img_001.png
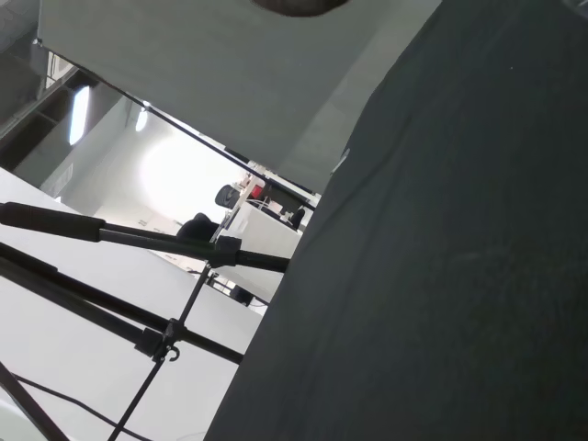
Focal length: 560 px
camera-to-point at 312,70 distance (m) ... 1.70
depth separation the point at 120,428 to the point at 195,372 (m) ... 1.27
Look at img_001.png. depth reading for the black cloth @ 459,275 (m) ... 0.24
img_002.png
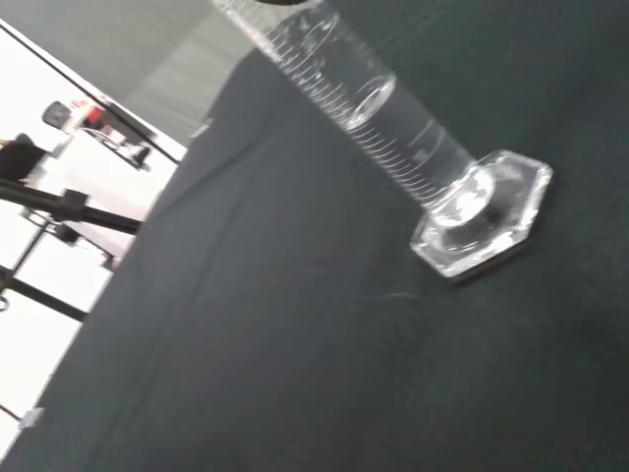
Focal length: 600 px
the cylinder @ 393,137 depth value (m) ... 0.22
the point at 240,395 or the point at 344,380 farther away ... point at 240,395
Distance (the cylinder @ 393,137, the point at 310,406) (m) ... 0.12
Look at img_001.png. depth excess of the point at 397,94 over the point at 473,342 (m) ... 0.44
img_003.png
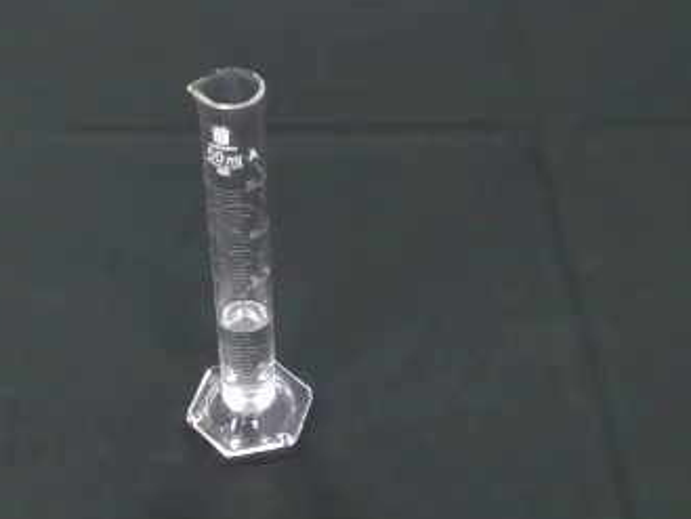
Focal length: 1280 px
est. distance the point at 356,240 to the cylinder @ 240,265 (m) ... 0.18
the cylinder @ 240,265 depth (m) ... 0.56
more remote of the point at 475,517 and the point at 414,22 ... point at 414,22
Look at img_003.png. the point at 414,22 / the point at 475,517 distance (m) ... 0.41
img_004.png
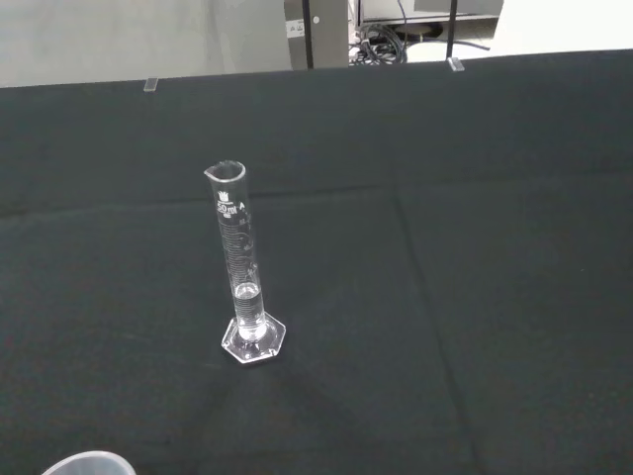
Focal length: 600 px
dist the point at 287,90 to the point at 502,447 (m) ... 0.64
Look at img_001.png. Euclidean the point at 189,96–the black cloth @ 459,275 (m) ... 1.73
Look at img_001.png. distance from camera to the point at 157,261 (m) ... 2.24
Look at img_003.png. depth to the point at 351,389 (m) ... 0.65
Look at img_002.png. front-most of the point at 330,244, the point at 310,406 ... point at 310,406
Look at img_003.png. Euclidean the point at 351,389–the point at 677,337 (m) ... 0.17
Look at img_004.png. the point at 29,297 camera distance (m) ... 0.63
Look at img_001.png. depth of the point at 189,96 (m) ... 1.85
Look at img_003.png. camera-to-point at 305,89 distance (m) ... 0.83
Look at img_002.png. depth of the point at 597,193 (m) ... 0.21
